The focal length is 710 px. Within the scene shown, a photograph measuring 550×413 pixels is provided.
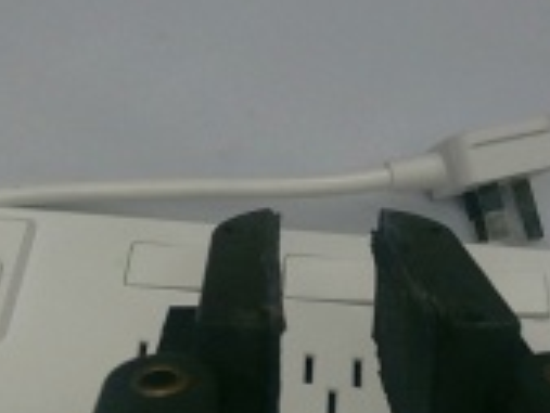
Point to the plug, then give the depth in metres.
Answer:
[496,164], 0.212 metres

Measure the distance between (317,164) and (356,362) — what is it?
0.285 ft

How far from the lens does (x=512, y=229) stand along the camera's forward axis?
0.747 ft

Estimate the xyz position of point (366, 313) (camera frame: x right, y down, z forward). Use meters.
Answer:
(0.025, 0.029, 0.192)

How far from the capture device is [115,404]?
6.8 cm

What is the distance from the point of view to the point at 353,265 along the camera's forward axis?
0.199 meters

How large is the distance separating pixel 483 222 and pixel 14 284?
0.145m

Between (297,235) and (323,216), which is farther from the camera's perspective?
(323,216)

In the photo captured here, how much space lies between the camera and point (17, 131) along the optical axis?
0.841 feet

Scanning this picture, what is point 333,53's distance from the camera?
0.920 ft

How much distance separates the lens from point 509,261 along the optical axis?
0.201 m

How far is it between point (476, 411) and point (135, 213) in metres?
0.175

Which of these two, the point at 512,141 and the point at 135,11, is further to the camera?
the point at 135,11

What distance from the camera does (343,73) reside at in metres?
0.275

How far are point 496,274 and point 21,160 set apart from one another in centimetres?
16.4

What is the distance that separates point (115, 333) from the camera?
187 millimetres

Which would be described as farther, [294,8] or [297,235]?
[294,8]

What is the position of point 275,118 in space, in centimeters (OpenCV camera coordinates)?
(0.0, -3.2, 26.2)
